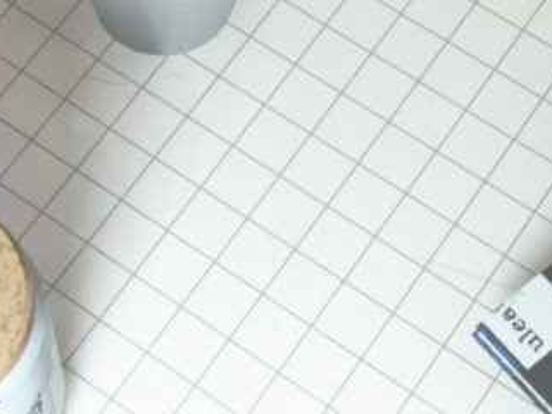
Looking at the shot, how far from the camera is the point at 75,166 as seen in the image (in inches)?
25.48

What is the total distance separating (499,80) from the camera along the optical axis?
2.208 feet

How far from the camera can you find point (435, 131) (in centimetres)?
66.2

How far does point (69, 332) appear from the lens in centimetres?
62.0
